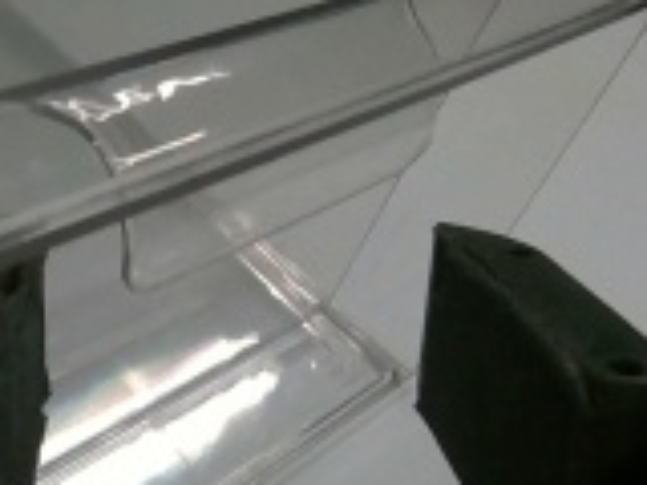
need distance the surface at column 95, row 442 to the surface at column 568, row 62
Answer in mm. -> approx. 119 mm
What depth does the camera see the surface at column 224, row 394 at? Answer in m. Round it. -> approx. 0.20 m
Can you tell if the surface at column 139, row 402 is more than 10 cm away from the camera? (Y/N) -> Y
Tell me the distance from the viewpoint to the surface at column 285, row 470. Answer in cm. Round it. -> approx. 20 cm
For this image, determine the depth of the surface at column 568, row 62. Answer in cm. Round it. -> approx. 17 cm
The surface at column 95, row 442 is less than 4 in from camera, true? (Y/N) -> N
